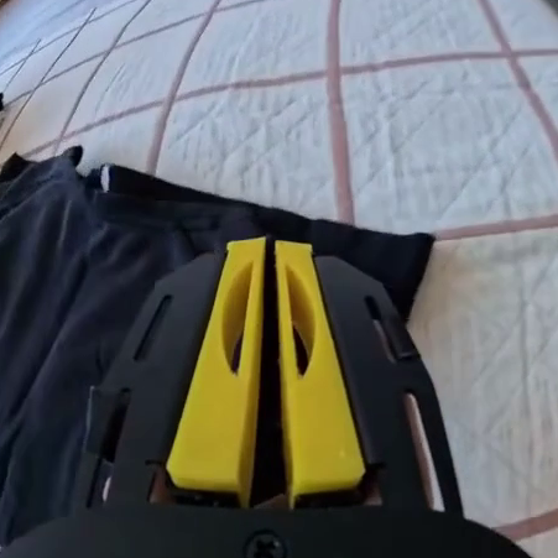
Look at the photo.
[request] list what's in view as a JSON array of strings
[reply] ["gripper", "dark garment", "quilted cover"]
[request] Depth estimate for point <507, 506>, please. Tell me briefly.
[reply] Roughly 15.5 centimetres from the viewpoint.
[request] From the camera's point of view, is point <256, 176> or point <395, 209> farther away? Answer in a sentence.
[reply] That would be point <256, 176>.
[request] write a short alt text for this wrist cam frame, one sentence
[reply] A gripper with yellow fingers over a dark garment lying on a white quilted cover with pinkish lines.
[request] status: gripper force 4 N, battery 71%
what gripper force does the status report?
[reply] The gripper force is reported as 4 N.
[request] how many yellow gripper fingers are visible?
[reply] Two yellow fingers
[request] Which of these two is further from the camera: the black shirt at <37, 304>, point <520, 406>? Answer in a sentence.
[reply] I think the black shirt at <37, 304>.
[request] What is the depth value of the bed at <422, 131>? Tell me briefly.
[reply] About 26.6 centimetres from the camera.
